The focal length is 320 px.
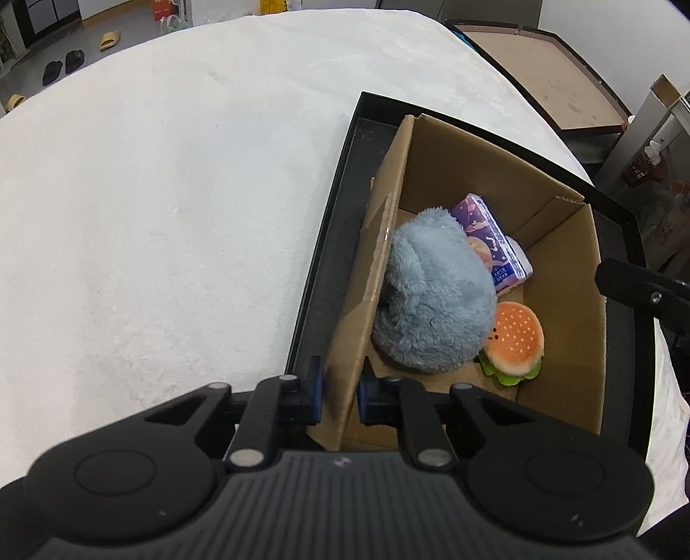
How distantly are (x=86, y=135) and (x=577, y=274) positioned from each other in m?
0.511

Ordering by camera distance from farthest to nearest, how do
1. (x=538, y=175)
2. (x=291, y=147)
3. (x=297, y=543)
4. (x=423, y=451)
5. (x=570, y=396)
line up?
(x=291, y=147) → (x=538, y=175) → (x=570, y=396) → (x=423, y=451) → (x=297, y=543)

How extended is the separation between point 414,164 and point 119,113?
0.352 meters

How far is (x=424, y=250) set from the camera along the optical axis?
0.161 meters

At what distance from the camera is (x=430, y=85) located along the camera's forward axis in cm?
36.4

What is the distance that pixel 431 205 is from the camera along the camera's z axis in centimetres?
23.9

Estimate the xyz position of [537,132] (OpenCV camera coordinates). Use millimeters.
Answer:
(288, -223, 363)

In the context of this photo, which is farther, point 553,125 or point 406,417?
point 553,125

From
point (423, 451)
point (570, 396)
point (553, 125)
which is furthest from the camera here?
point (553, 125)

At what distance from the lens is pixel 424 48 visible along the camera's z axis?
1.334 feet

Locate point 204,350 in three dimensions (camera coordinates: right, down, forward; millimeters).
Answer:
(-93, 44, 204)

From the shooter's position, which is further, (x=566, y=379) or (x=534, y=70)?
(x=534, y=70)

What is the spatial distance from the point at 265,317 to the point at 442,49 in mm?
515

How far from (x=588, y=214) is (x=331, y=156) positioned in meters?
0.228

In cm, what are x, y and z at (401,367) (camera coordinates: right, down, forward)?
(3.9, 5.2, 19.9)

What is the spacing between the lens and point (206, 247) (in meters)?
0.233

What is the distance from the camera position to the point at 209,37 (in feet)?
1.173

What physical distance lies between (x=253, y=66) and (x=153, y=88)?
135 millimetres

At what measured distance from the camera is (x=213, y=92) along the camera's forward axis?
307mm

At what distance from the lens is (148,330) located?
0.660 feet

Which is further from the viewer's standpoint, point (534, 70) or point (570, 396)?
point (534, 70)

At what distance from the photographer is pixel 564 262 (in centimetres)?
19.8

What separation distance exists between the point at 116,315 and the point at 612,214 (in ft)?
1.864
